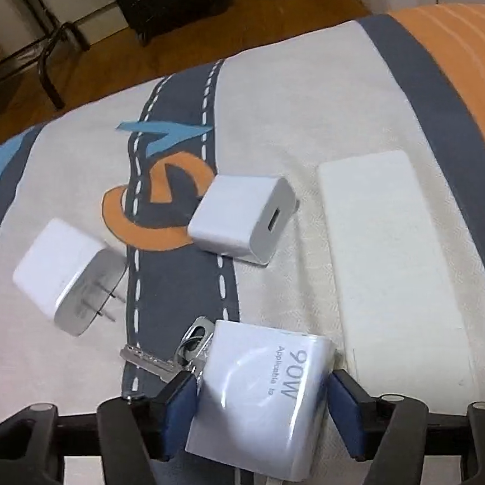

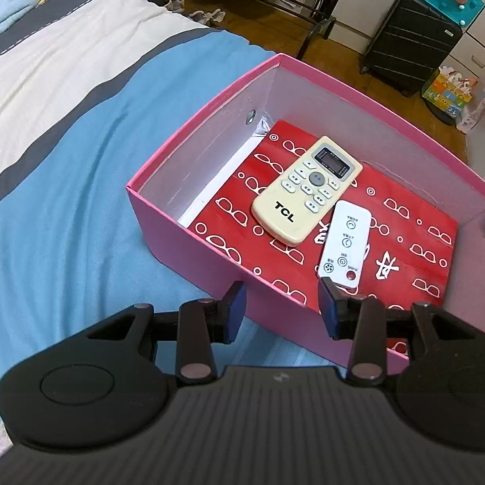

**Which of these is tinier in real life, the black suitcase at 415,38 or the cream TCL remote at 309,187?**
the cream TCL remote

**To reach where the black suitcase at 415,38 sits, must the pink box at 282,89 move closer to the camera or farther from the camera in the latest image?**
farther

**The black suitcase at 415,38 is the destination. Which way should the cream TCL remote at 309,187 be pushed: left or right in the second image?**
right

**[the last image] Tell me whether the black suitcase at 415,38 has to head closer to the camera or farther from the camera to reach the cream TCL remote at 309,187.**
closer

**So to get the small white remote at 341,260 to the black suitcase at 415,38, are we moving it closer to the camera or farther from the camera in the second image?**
farther

